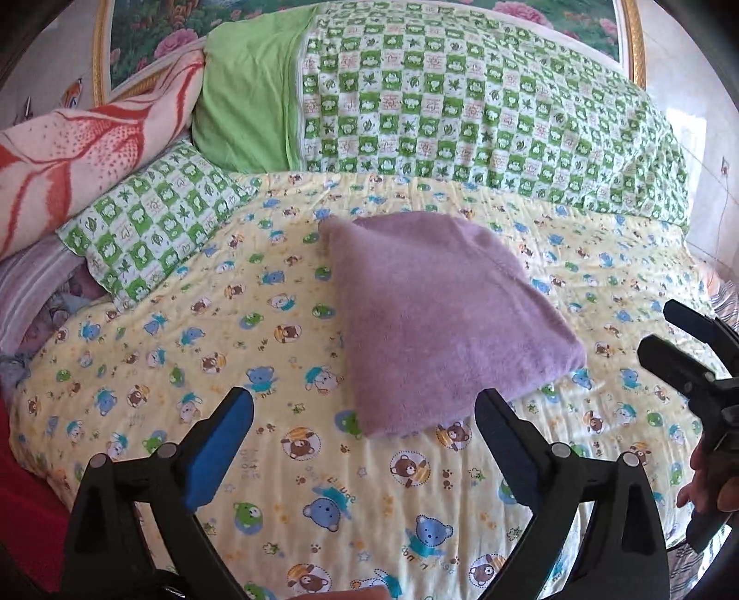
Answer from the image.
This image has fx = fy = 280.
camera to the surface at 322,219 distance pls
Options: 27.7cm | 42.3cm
42.3cm
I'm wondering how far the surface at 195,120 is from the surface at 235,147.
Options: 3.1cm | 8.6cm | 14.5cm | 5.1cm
14.5cm
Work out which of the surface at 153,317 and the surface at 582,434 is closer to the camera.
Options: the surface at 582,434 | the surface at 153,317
the surface at 582,434
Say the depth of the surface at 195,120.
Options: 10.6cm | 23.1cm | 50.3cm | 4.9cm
50.3cm
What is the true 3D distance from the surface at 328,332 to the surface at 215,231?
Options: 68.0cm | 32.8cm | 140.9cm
32.8cm
